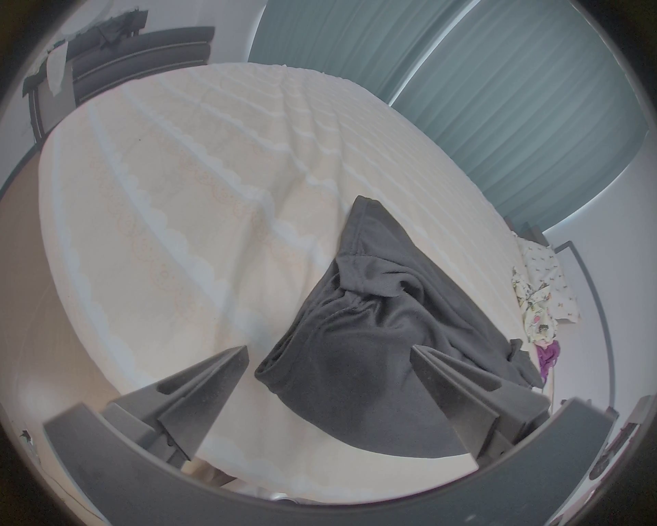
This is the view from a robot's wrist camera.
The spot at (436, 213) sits thirty-one centimetres from the camera.
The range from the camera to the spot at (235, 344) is ten centimetres.
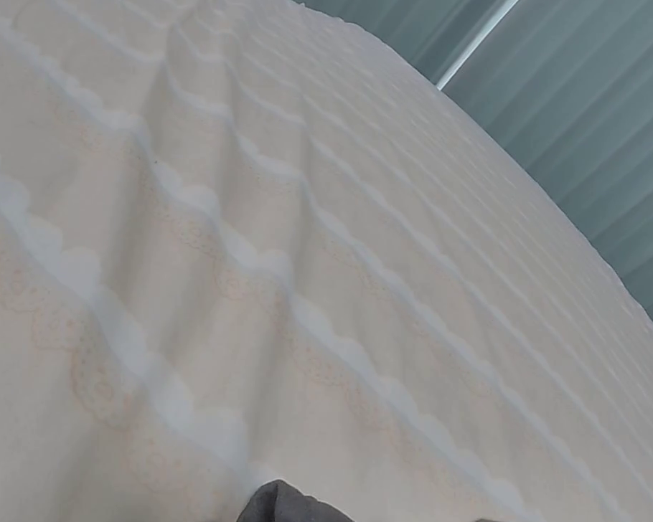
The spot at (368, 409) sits fifteen centimetres from the camera.
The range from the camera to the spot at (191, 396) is twelve centimetres.
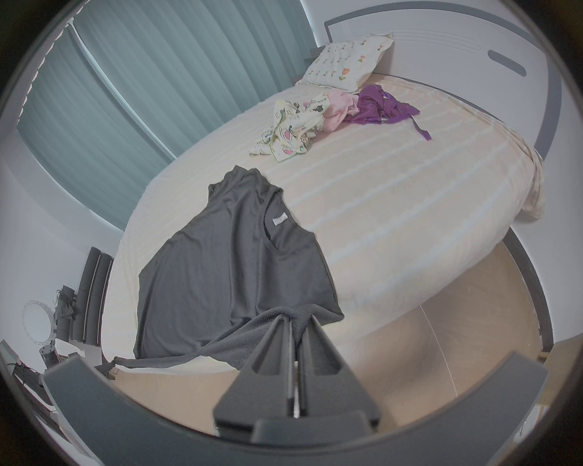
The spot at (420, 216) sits twenty-three centimetres from the camera.
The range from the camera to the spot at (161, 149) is one hundred twenty-three centimetres.
